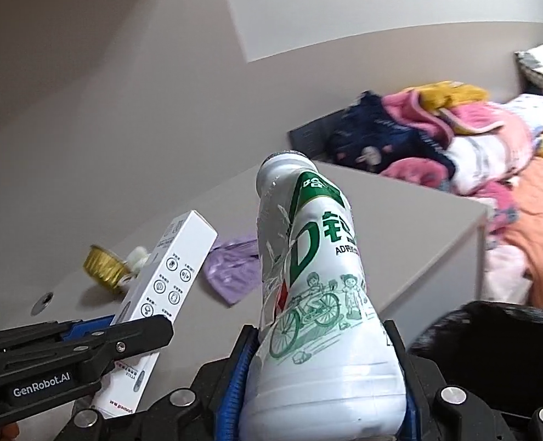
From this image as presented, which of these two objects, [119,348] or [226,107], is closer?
[119,348]

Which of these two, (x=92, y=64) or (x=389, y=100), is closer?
(x=92, y=64)

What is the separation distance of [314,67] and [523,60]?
4.237ft

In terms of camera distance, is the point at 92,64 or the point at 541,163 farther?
the point at 541,163

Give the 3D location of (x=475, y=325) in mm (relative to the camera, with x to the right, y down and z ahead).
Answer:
(237, 121, 330)

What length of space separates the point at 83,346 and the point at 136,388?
0.055 metres

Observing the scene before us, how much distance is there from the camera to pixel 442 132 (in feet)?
1.956

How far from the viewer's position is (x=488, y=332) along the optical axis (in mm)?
321

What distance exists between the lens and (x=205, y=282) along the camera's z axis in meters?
0.405

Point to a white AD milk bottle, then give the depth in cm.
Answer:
[318,318], 8.6 cm

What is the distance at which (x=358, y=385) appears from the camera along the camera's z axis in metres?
0.069

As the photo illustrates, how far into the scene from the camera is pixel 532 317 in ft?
0.923

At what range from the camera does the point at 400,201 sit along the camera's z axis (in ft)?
1.355

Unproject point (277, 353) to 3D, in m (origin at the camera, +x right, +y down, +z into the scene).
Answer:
(0.001, 0.034, 0.083)

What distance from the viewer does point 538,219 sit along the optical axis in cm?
65.2

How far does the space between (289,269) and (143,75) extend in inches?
23.52

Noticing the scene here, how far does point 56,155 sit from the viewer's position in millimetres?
522

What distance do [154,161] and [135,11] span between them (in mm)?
303
